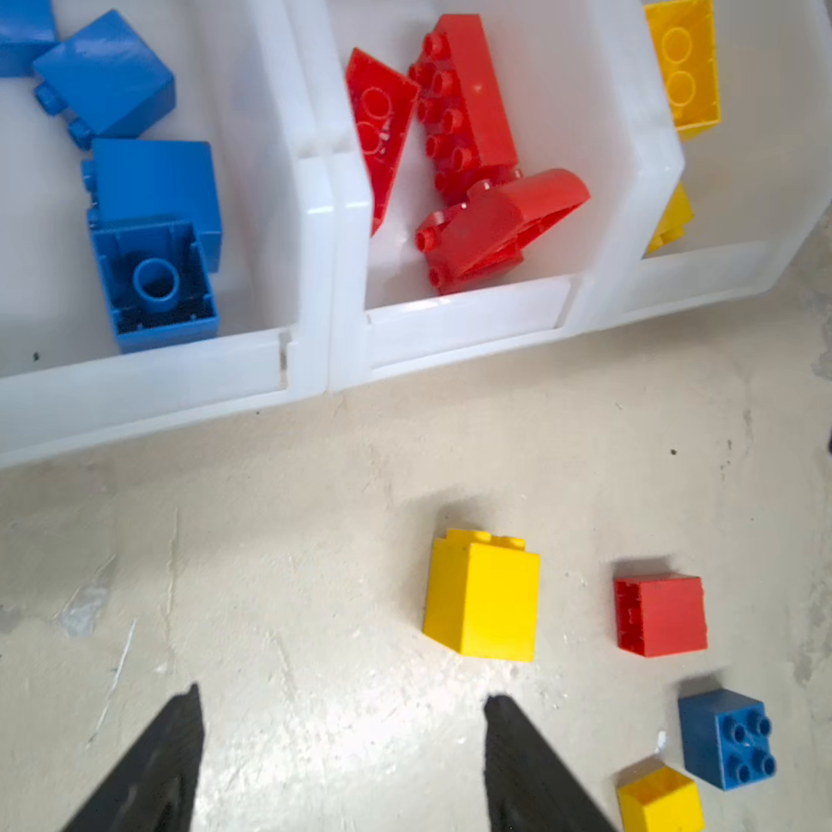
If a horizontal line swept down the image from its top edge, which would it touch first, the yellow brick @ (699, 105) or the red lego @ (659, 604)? the yellow brick
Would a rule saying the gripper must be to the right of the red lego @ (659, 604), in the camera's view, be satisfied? no
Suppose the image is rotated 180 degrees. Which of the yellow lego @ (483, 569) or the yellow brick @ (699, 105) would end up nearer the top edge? the yellow lego
